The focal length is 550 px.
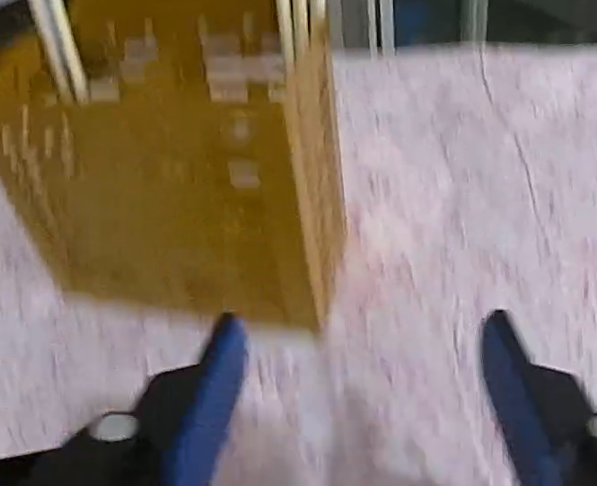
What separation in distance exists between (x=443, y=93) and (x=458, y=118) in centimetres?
3.2

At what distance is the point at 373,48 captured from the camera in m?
1.278

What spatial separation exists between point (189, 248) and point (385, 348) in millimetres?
98

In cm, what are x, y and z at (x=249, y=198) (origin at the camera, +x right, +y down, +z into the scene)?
(-1.9, -1.7, 20.7)

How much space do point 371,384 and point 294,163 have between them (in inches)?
4.18

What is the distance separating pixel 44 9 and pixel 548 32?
1269 millimetres

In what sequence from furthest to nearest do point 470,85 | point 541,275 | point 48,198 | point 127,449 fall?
1. point 470,85
2. point 541,275
3. point 48,198
4. point 127,449

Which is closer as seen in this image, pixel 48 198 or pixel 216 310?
pixel 48 198

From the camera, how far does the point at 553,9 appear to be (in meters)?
1.139

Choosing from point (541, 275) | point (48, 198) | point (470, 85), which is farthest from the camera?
point (470, 85)

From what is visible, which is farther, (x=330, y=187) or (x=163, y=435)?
(x=330, y=187)

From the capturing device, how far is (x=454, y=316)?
0.833 feet

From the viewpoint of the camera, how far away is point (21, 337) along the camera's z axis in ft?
0.907

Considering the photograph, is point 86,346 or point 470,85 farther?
point 470,85

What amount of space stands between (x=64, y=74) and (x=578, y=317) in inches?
11.13

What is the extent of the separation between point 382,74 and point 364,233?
16.8 centimetres

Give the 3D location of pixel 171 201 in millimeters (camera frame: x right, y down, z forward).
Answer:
(-51, -16, 218)

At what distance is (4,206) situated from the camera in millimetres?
355

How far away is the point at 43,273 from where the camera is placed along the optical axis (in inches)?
12.07

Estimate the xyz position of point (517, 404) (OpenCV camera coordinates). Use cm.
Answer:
(3.6, 2.8, 8.5)

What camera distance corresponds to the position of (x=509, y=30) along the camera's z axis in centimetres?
129.9

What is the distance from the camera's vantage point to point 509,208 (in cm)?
29.4

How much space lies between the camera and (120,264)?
10.20 inches
